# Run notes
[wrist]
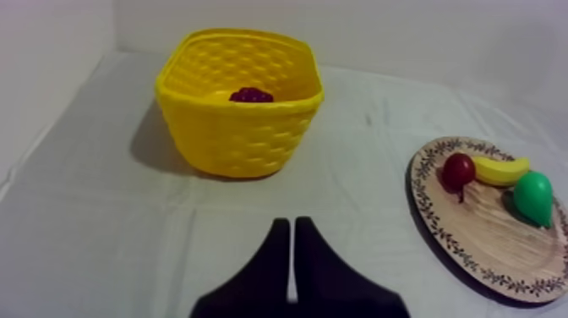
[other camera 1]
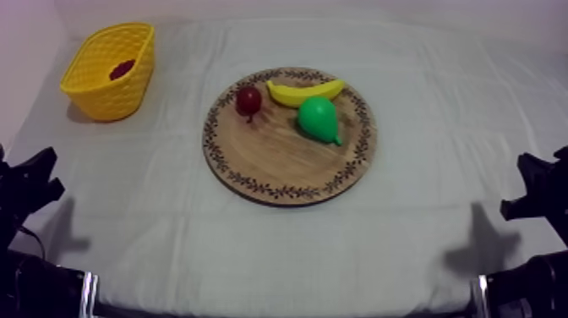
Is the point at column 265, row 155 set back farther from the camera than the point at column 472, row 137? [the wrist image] Nope
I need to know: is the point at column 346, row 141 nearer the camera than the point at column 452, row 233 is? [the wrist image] Nope
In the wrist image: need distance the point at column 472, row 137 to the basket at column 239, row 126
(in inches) Roughly 17.3 in.
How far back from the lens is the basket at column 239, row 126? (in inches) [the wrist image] Roughly 13.1 in.
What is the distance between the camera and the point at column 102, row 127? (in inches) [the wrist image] About 17.6 in.
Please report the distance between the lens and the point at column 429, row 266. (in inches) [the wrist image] 13.1 in from the camera.
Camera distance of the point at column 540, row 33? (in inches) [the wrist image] About 24.3 in from the camera.
